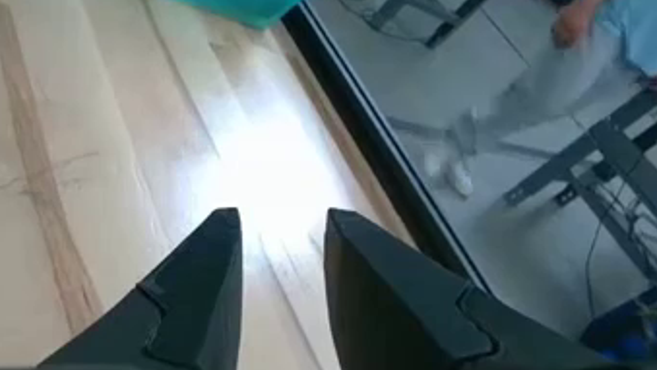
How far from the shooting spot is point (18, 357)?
18.8 cm

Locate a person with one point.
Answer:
[626,2]

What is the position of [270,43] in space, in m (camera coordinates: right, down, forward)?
(-0.042, -0.101, 0.445)

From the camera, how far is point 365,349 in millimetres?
92

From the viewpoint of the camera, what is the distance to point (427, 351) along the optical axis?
7.2 centimetres

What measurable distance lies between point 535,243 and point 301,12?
8.231 ft

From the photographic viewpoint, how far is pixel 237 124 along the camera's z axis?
353 mm

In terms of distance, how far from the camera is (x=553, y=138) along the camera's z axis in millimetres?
3794

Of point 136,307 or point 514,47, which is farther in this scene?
point 514,47

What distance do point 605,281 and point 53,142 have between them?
2948mm

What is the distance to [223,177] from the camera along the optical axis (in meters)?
0.314

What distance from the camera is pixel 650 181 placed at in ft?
8.593

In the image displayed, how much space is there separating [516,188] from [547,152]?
801 millimetres

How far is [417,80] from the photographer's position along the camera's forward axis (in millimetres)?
3136

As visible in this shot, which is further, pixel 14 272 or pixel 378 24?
pixel 378 24

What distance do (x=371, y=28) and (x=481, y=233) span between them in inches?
49.15

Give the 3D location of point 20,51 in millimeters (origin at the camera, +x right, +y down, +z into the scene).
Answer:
(-140, -60, 266)

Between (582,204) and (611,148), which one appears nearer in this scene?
(611,148)
